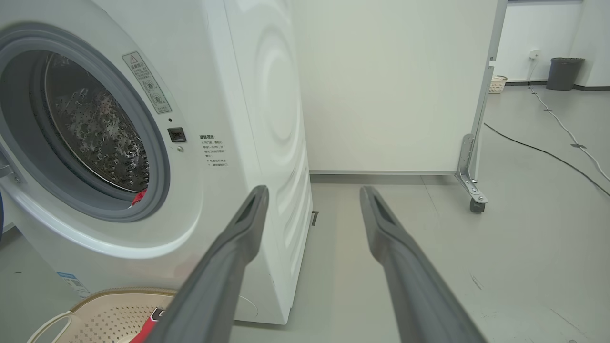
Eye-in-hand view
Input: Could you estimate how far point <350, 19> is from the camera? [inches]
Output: About 29 in
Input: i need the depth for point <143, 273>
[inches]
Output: About 20 in
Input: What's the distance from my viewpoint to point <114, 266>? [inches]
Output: About 20 in
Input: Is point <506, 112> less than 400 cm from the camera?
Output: Yes
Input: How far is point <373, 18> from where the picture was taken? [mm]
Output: About 722 mm
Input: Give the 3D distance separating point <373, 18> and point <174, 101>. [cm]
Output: About 71 cm
